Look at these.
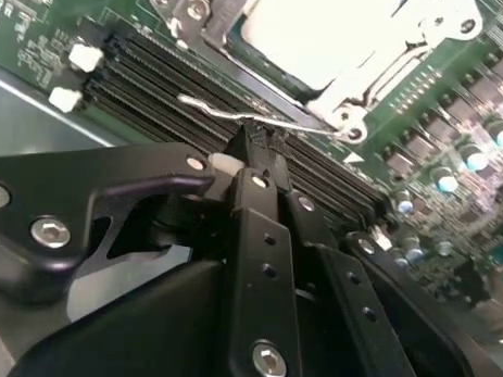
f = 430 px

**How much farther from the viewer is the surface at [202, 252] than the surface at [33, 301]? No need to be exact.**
0.04m

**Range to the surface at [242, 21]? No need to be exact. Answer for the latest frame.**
0.15m

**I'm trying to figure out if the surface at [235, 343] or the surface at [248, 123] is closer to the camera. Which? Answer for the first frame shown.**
The surface at [235, 343]

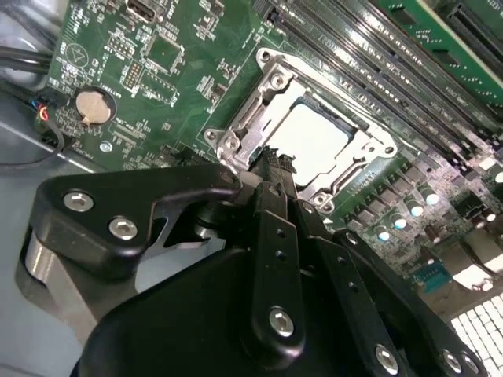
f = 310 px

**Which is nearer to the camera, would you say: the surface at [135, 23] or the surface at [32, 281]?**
The surface at [32, 281]

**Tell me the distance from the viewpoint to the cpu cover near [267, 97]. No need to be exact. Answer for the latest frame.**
0.17m

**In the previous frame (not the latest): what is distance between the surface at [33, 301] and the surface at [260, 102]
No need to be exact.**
0.13m

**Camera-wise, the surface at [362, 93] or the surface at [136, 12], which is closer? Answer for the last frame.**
The surface at [136, 12]

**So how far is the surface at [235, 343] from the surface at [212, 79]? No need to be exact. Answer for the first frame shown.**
0.13m

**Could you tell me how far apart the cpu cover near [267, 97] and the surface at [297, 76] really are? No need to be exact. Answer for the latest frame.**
0.02m

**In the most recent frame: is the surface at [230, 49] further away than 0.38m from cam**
No

